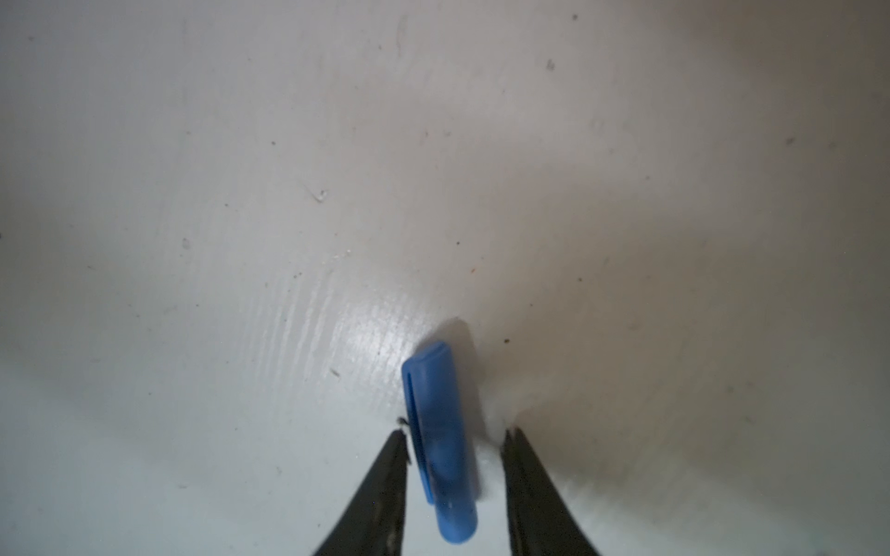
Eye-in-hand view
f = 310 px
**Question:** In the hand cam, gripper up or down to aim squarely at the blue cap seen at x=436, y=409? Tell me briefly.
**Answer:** Up, as the camera sees it.

